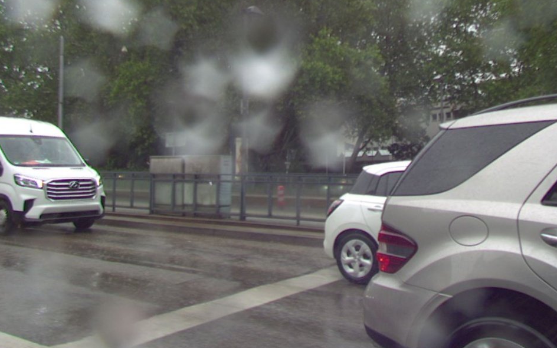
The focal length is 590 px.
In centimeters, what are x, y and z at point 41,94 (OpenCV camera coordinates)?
(-2052, -670, 5119)

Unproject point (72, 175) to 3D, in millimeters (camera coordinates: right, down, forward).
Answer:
(-4326, 27, 12480)

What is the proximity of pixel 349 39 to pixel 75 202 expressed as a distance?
39.2 metres

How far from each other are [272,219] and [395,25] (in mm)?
47678

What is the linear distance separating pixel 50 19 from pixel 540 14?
41719 mm

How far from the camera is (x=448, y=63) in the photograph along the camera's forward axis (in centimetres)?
5197

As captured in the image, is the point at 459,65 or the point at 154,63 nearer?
the point at 154,63

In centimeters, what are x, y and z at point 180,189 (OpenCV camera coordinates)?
(-226, 34, 1360)

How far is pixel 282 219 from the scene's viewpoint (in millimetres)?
11810

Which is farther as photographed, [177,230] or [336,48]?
[336,48]

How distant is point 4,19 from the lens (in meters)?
58.0

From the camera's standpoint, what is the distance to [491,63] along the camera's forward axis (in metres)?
50.5

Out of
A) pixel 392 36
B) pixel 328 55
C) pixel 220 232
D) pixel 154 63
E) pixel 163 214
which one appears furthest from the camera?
pixel 392 36

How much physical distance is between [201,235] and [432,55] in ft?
150

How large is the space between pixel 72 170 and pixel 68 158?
99cm

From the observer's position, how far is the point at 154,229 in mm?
12310

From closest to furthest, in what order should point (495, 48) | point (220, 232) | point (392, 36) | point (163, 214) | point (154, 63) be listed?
point (220, 232), point (163, 214), point (154, 63), point (495, 48), point (392, 36)

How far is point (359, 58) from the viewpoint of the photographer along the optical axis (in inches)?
1670

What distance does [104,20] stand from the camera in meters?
47.5

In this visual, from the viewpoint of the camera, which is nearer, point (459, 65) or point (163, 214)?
point (163, 214)

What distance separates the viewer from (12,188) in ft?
38.2

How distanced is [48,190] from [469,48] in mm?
55201

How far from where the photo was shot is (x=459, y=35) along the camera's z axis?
5392cm
